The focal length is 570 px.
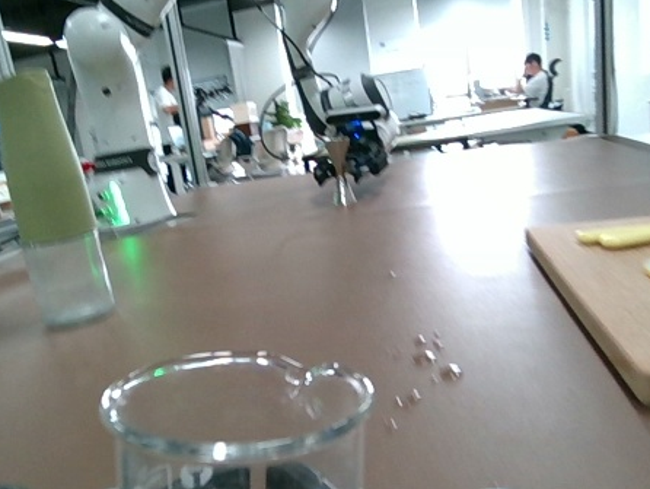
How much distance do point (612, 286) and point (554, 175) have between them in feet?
2.17

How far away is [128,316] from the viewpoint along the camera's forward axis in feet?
1.76

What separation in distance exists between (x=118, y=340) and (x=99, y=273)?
10.6 centimetres

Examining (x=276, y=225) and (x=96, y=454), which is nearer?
(x=96, y=454)

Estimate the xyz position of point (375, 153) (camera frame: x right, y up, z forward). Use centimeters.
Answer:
(9.5, 17.2, 108.7)

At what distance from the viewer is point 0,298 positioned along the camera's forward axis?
67.5 centimetres

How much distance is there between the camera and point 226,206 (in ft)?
4.05

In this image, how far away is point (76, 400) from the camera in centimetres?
36.7

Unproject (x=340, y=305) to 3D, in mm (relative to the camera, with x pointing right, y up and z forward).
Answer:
(13, -53, 484)

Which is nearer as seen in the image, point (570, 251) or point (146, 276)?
point (570, 251)

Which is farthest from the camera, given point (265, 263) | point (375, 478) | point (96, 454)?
point (265, 263)

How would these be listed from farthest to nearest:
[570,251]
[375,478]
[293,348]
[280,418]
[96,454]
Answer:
[570,251], [293,348], [96,454], [375,478], [280,418]

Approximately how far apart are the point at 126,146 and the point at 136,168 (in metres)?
0.04

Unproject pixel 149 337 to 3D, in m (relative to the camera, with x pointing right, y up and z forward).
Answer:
(-0.148, -0.079, 0.468)

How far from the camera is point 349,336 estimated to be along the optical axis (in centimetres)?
41.5

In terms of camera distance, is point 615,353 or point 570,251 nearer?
point 615,353

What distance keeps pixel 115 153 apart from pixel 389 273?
2.291 feet

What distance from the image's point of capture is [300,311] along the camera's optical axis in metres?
0.48

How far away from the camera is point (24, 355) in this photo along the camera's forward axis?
0.47 metres

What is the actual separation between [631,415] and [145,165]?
0.97 m

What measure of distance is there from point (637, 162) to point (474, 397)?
0.89 m

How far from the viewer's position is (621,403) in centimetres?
28.2

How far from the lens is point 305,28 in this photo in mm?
1138
